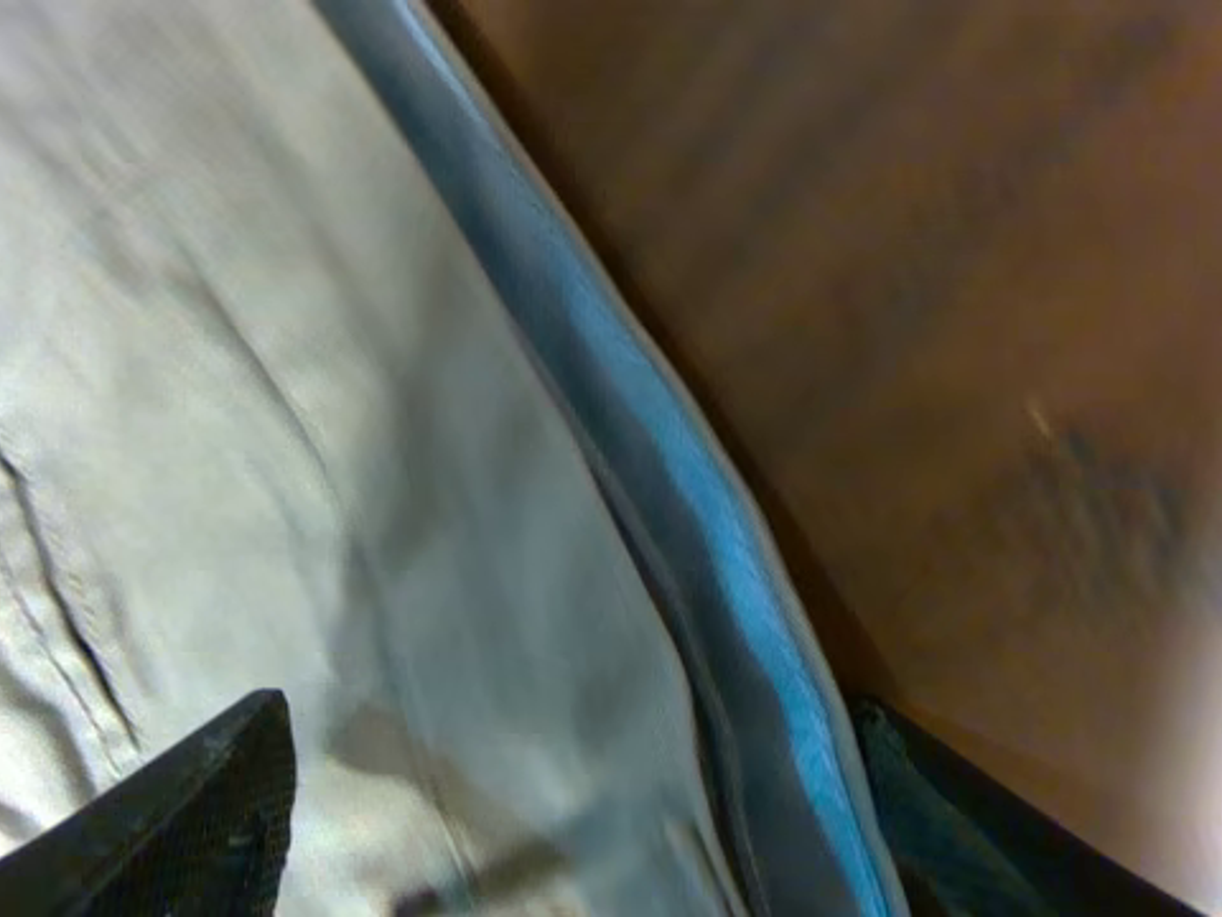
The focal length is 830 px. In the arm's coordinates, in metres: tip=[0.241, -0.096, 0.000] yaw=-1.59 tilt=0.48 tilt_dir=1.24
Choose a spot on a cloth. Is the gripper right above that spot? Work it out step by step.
Cloth: at (171, 472)
Where the gripper would land: (597, 713)
Gap right in the picture: about -0.077 m
Gap up in the picture: about 0.019 m
Picture right, in the arm's axes = (cos(yaw), sin(yaw)) = (cos(-1.59), sin(-1.59)) = (-0.019, -1.000)
Picture up, in the arm's axes = (-sin(yaw), cos(yaw)) = (1.000, -0.019)
Move = gap right * picture right + gap up * picture up = -0.077 * (-0.019, -1.000) + 0.019 * (1.000, -0.019) = (0.020, 0.077) m
New position = tip + move = (0.241, -0.096) + (0.020, 0.077) = (0.261, -0.019) m
Distance to move = sqrt(0.020^2 + 0.077^2) = 0.080 m
Lined up (within 0.02 m)? 0.080 >= 0.02, so no
